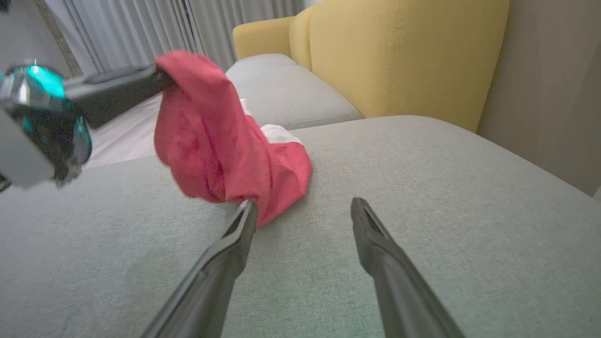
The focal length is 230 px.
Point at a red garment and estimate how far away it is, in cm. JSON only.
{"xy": [230, 167], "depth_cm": 18.5}
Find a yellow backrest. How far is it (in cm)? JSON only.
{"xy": [404, 52], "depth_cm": 52.3}
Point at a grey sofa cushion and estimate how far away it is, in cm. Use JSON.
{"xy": [293, 101], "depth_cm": 68.9}
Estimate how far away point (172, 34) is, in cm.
300.9
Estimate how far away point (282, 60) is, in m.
1.729
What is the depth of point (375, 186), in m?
0.266
